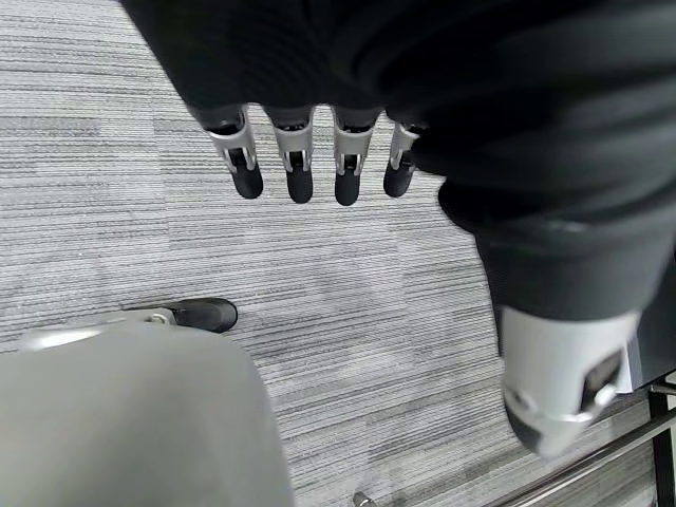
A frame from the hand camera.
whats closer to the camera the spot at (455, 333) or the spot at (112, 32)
spot at (112, 32)

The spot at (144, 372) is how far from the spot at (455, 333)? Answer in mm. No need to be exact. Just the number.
704

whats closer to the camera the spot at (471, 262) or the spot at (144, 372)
spot at (144, 372)

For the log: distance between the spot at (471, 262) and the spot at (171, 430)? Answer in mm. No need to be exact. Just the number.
767

